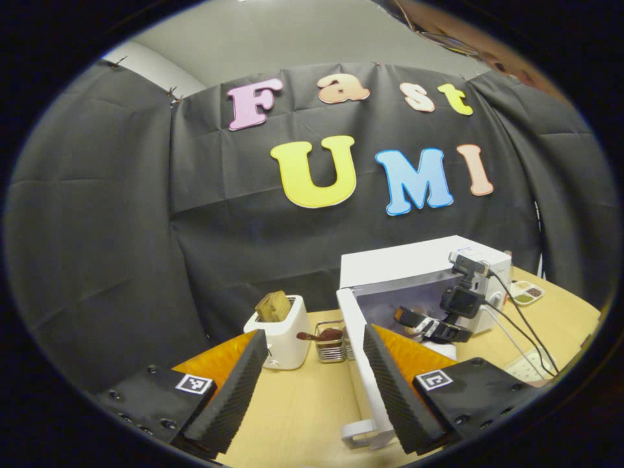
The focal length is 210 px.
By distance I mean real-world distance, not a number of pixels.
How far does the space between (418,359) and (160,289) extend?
846 mm

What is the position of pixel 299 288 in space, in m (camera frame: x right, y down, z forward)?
(-0.051, 0.248, 0.811)

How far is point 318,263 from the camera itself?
31.77 inches

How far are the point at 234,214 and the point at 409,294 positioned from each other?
695mm

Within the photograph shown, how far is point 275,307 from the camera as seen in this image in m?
0.523

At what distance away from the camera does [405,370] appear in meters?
0.076

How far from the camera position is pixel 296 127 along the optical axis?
82.8 centimetres

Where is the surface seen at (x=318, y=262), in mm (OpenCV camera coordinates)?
(24, 126, 807)

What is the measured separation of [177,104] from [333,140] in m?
0.984

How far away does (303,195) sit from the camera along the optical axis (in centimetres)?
80.7

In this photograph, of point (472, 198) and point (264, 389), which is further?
point (472, 198)

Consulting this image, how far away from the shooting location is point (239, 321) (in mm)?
815

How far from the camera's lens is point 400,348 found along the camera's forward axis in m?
0.100

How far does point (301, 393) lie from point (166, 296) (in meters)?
0.626

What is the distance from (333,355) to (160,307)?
0.650 meters

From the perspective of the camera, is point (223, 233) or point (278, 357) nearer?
point (278, 357)

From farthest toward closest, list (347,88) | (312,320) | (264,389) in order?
(347,88) > (312,320) > (264,389)

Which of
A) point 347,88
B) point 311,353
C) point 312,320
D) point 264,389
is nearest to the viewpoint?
point 264,389

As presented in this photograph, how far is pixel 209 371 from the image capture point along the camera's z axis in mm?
74

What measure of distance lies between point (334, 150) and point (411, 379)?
0.888 metres

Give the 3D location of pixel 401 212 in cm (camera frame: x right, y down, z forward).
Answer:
(37.6, -10.2, 81.4)

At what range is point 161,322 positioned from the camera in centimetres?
57.5
